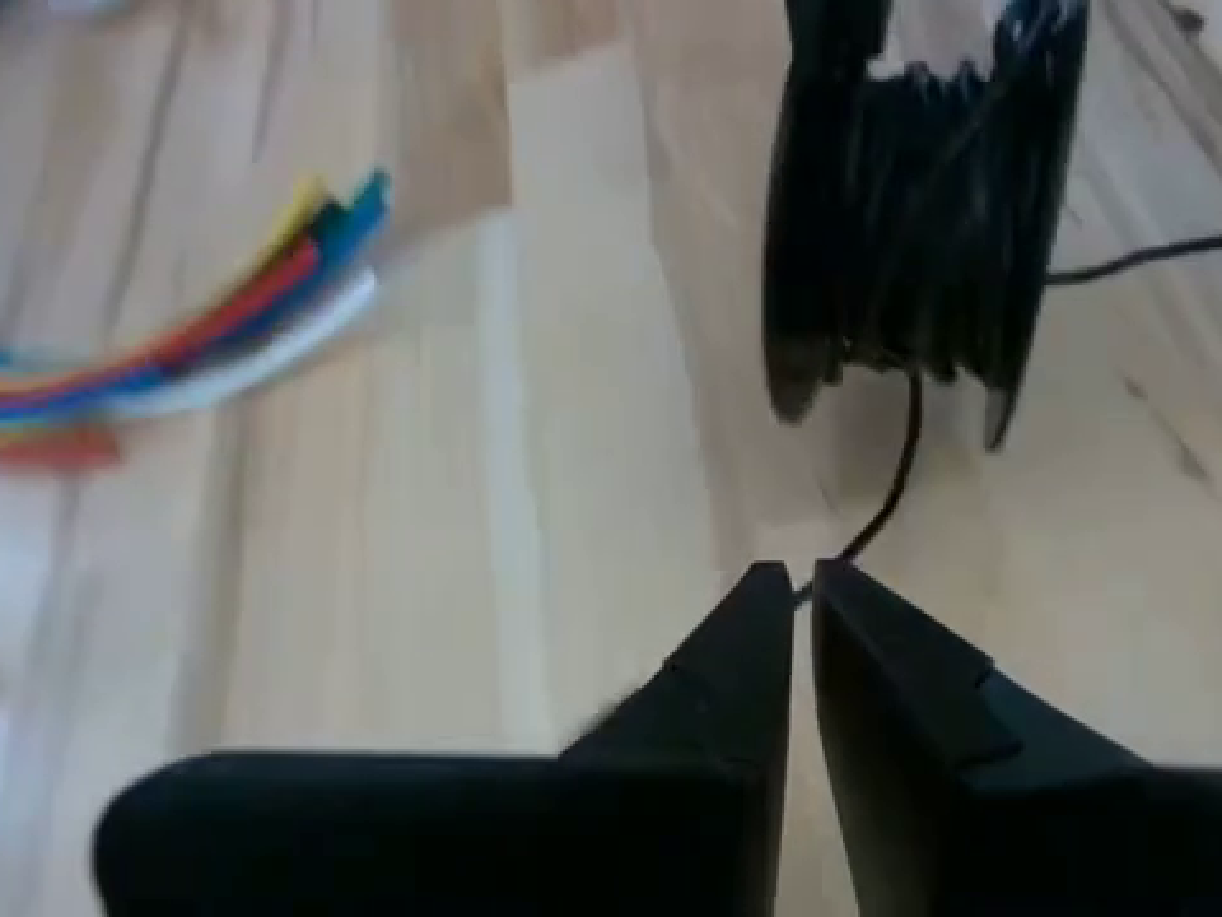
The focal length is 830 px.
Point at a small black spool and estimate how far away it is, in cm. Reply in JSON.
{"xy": [917, 156], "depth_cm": 12.1}
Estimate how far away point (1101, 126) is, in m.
0.18
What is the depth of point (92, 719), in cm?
18.0
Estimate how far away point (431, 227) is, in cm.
22.3
